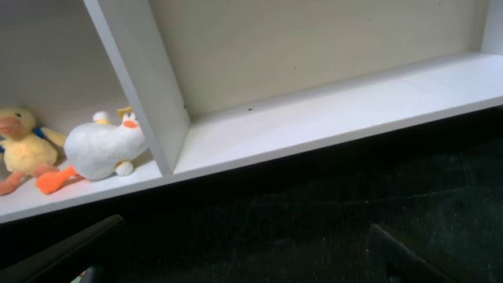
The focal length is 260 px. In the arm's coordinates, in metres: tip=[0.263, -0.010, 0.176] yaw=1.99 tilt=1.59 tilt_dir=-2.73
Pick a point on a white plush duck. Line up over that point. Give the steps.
White plush duck: at (98, 149)
Going straight down, the gripper lands: below the image
Gap right in the image ≈ -0.209 m
Gap up in the image ≈ 0.205 m
Image right, in the arm's axes = (cos(yaw), sin(yaw)) = (cos(1.99), sin(1.99)) = (-0.407, 0.913)
Image up, in the arm's axes = (-sin(yaw), cos(yaw)) = (-0.913, -0.407)
Move = gap right × image right + gap up × image up = -0.209 × (-0.407, 0.913) + 0.205 × (-0.913, -0.407) = (-0.102, -0.274) m
Goal = tip + move = (0.263, -0.010) + (-0.102, -0.274) = (0.161, -0.284) m
Length of the move = √((-0.102)² + (-0.274)²) = 0.292 m
Lined up already (within 0.02 m)? 0.292 ≥ 0.02, so no
